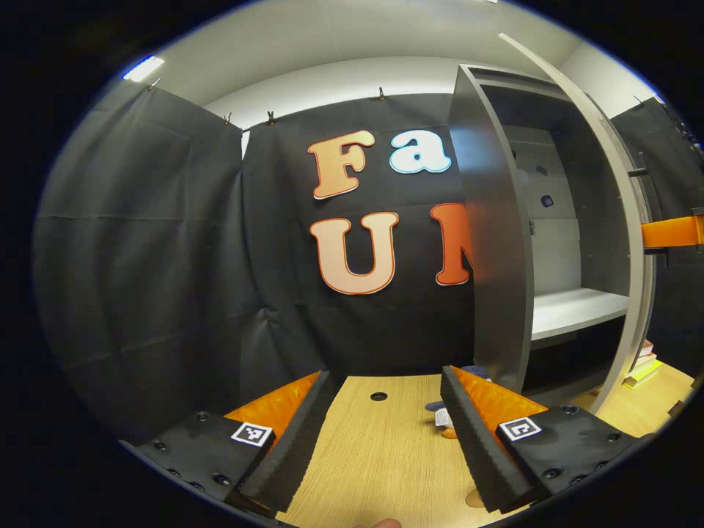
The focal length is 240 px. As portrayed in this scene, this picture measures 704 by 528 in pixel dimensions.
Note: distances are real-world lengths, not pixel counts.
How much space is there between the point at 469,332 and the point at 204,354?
955 mm

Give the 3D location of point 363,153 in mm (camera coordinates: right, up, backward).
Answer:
(31, 496, -851)

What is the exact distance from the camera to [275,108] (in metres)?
0.930

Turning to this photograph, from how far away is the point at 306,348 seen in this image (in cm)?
94.3

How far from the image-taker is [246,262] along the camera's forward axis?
87.2 cm

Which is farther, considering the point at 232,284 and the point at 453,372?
the point at 232,284

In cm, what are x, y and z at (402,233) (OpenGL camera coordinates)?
(17.6, 12.3, -82.3)

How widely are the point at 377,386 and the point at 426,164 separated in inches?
38.32

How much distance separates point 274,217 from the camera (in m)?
0.906

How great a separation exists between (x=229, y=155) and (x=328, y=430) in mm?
1179

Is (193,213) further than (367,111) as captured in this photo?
No

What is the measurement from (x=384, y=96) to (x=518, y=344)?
1.181m

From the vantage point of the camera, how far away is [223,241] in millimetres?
783

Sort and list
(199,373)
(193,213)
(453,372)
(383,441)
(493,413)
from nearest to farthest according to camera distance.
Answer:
1. (493,413)
2. (453,372)
3. (383,441)
4. (199,373)
5. (193,213)

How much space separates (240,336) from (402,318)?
61.7 cm

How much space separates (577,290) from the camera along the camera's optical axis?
18.13 inches

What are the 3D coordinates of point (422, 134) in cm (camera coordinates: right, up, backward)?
(26.7, 60.7, -80.8)

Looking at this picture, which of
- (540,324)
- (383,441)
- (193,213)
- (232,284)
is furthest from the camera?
(232,284)

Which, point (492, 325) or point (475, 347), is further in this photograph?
point (475, 347)

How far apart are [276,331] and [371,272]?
0.473m

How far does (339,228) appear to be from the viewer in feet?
2.866

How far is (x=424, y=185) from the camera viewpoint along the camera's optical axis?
2.633ft

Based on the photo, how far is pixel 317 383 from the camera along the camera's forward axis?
13.0 cm
